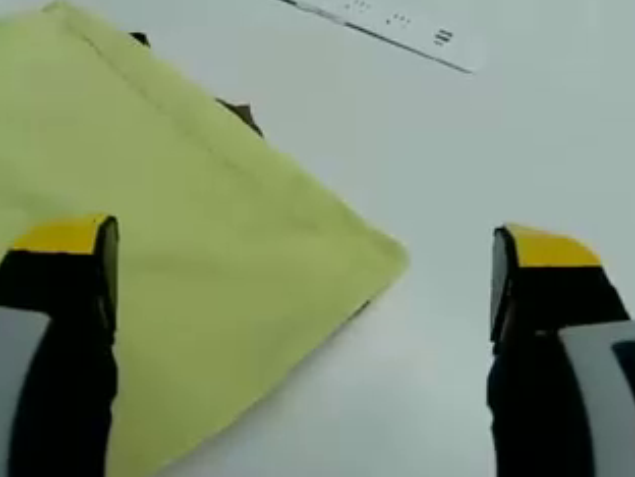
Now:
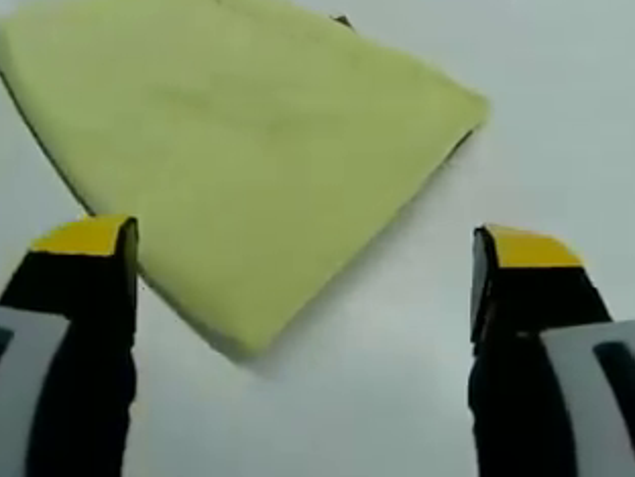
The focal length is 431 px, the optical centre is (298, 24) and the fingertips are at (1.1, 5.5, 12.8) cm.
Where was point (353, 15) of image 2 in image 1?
[258, 102]
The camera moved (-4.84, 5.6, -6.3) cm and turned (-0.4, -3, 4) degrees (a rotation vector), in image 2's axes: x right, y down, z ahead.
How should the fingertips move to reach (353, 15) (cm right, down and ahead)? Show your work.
Match in image 1: (258, 102)
Lens distortion: small
Corrected for the turn = (258, 102) rotated by (0.4, 3, -4) degrees = (286, 100)
Disparity in y = 100 − 15 = 85 px
Pixels from centre = 100 − 24 = 76 px
Depth = (focal length × move down − pixels from centre × move ahead) / disparity = (431 × 5.6 − 76 × (-6.3)) / 85 = (2413.6 − (-478.8)) / 85 = 2892.4 / 85 = 34.0 cm
Right of the camera = (x − centre x) × depth / focal length = (353 − 298) × 34.0 / 431 = 4.3 cm
Down from the camera = (y − centre y) × depth / focal length = (15 − 24) × 34.0 / 431 = -0.7 cm
From the fingertips = (right, down, depth) − fingertips = (4.3, -0.7, 34.0) − (1.1, 5.5, 12.8) = (3.2, -6.2, 21.2) cm
Between the fingers? no
